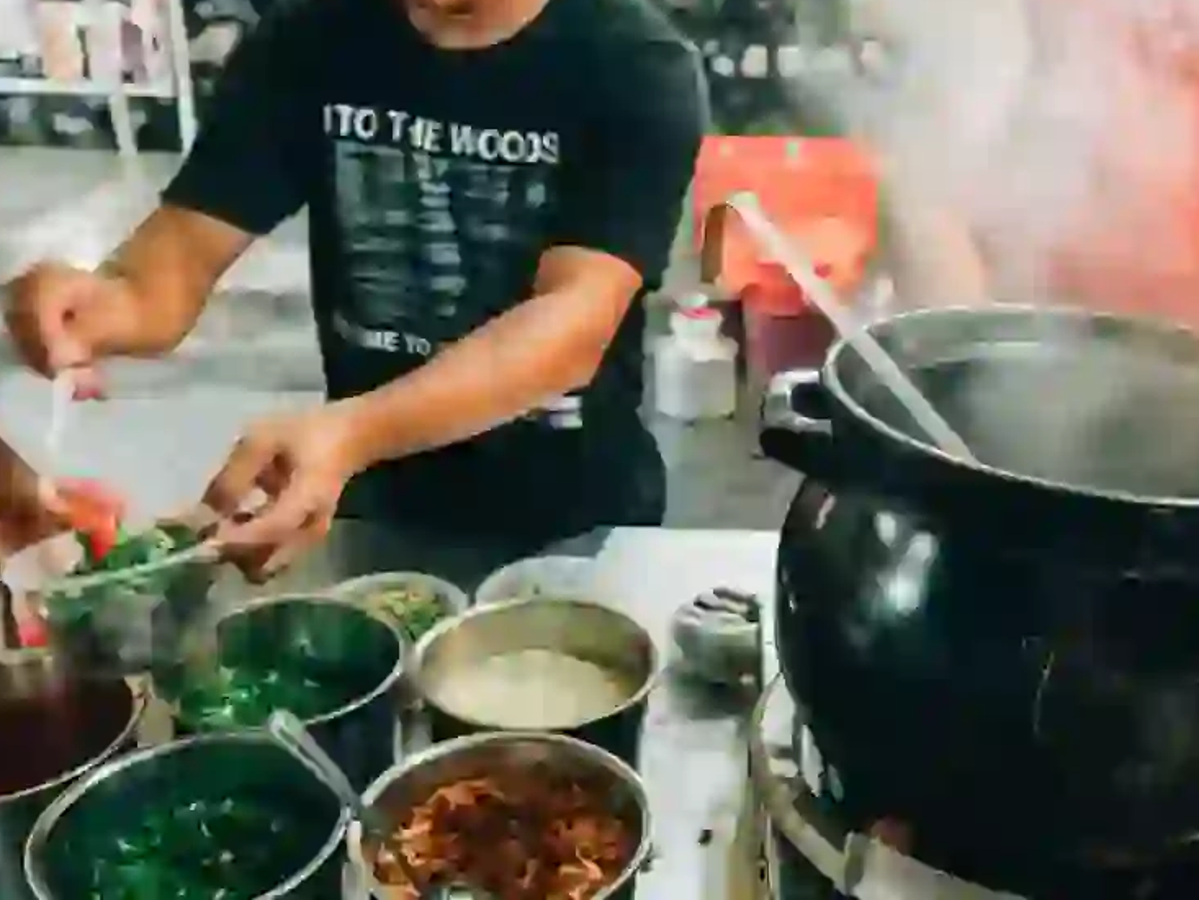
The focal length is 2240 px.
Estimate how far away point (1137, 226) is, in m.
1.884
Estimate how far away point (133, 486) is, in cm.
186.5
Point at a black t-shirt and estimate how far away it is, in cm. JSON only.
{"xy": [463, 218], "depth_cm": 180.3}
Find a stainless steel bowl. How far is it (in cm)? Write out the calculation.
Location: (552, 635)
Edge pixels: (414, 653), (661, 671)
Span in pixels = √((661 − 414)² + (671 − 653)²) = 248 px
Real span ≈ 18.7 cm
Depth = focal length × real span / span in pixels = 2240 × 18.7 / 248 = 168.9 cm
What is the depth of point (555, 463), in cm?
190.9
